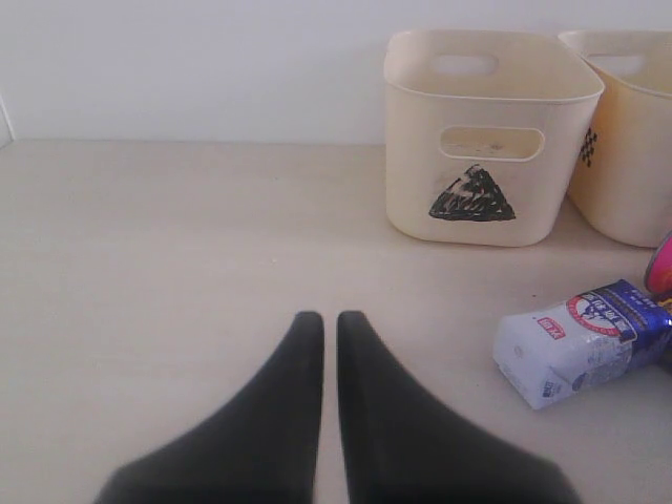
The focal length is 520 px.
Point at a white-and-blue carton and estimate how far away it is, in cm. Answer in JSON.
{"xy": [576, 341], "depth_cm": 31.9}
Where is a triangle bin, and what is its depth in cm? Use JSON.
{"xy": [483, 137], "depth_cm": 51.9}
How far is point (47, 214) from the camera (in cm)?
53.7
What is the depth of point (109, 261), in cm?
46.8
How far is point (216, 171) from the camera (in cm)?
62.8
